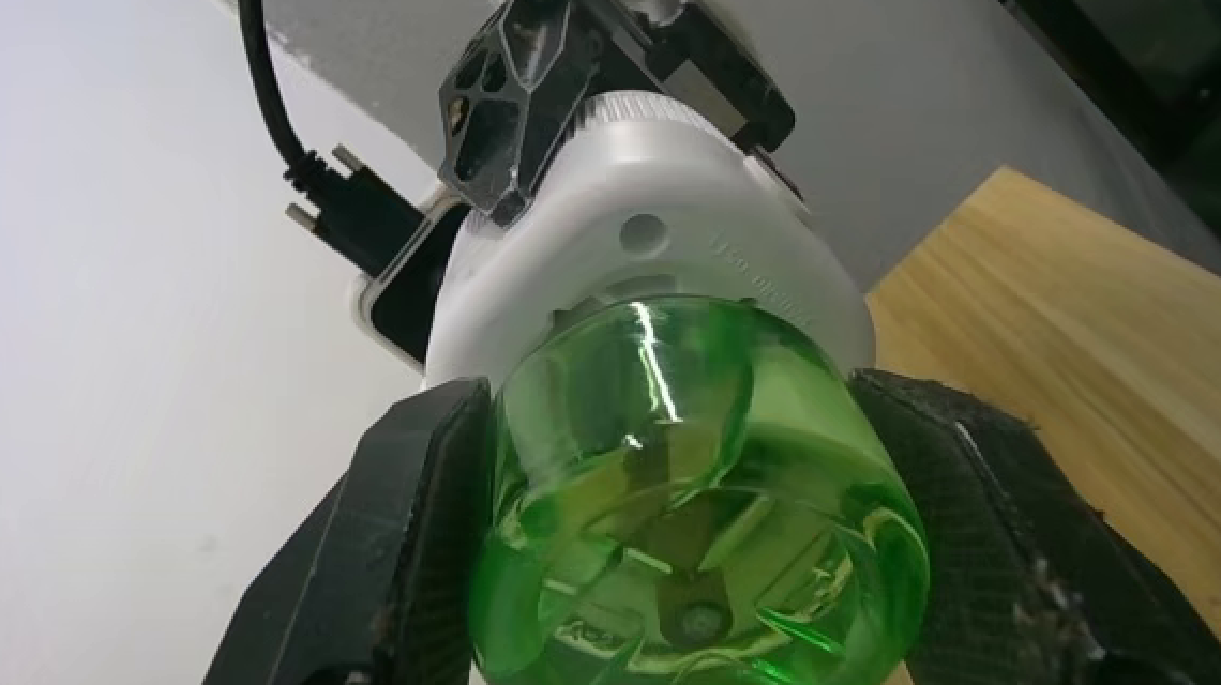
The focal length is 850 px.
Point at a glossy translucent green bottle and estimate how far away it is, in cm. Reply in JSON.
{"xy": [703, 579], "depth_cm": 7.7}
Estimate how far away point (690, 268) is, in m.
0.103
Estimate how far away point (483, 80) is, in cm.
13.4
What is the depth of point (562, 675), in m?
0.080
